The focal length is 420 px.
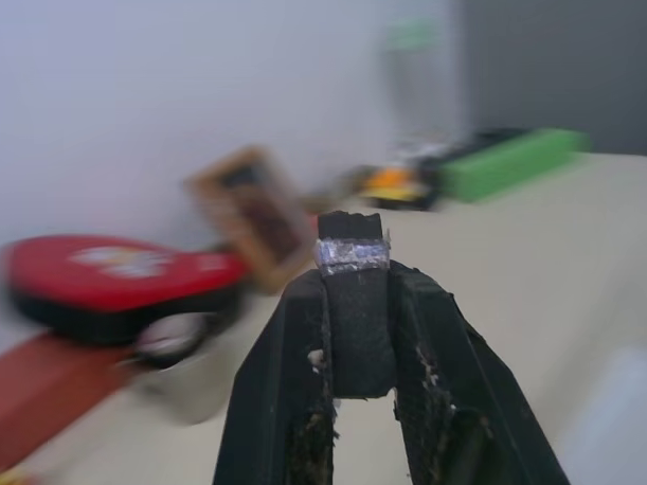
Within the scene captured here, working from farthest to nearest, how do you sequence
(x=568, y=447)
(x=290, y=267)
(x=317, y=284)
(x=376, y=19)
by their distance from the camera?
(x=376, y=19), (x=290, y=267), (x=568, y=447), (x=317, y=284)

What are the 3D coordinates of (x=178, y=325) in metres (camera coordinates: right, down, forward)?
(-0.130, 0.075, 0.378)

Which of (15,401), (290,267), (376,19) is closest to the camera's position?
(15,401)

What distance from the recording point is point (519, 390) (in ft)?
0.208

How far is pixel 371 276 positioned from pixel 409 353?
19mm

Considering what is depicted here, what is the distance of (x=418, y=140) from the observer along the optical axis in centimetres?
84.7

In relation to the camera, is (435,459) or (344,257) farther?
(344,257)

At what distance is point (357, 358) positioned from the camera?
8.5 centimetres

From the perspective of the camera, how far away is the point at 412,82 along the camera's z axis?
0.794 meters

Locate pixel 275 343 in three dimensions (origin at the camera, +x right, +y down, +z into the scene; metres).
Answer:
(-0.008, 0.017, 0.071)

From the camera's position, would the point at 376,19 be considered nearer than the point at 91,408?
No

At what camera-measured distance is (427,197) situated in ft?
2.210

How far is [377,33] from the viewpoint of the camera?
81.8 cm

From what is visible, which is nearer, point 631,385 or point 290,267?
point 631,385

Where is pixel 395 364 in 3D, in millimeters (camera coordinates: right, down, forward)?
(14, 24, 84)

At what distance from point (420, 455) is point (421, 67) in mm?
815

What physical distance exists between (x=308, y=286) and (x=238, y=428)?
0.031 metres

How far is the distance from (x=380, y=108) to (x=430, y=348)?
0.851m

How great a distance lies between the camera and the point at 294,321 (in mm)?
73

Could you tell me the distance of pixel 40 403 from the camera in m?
0.387

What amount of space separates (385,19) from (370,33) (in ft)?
0.164

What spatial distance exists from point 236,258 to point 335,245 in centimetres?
45.0

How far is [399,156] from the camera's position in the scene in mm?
844
